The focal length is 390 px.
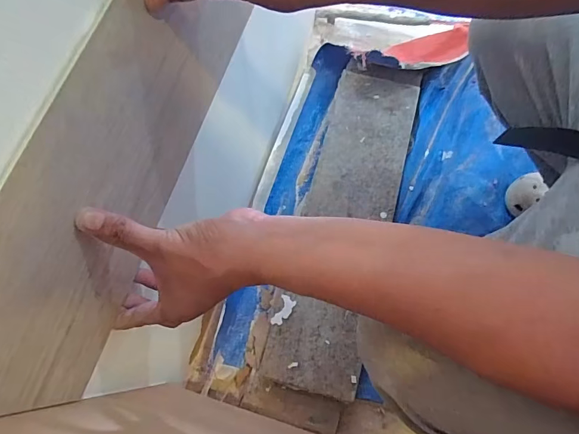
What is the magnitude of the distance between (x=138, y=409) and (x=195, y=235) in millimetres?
200

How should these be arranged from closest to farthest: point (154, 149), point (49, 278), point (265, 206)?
point (49, 278), point (154, 149), point (265, 206)

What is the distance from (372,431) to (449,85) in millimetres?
634

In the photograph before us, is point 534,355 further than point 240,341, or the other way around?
point 240,341

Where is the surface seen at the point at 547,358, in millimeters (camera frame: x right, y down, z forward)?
(147, 81, 223)

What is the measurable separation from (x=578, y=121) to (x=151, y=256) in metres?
0.394

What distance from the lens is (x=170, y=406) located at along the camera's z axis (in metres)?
0.407

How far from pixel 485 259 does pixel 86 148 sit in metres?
0.270

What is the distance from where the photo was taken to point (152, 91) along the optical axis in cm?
31.3

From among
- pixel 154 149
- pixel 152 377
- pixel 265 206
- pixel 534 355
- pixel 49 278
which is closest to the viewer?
pixel 534 355

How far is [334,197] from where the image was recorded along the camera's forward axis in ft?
2.237

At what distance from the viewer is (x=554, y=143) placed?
1.189ft

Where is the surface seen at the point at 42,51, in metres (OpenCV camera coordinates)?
(-0.534, -0.358, 0.845)

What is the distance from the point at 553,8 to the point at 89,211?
1.206 ft

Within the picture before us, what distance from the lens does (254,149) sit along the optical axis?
0.766 metres

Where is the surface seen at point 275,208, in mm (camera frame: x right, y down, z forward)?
(-25, -15, 709)

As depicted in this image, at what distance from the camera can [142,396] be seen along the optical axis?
41.7 cm

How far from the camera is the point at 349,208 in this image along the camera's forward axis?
0.672 meters

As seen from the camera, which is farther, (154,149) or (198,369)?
(198,369)

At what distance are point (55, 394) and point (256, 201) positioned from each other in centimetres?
44.7

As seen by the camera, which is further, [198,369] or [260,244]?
[198,369]

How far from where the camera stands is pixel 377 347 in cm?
32.0

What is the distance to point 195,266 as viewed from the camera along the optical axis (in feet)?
0.904
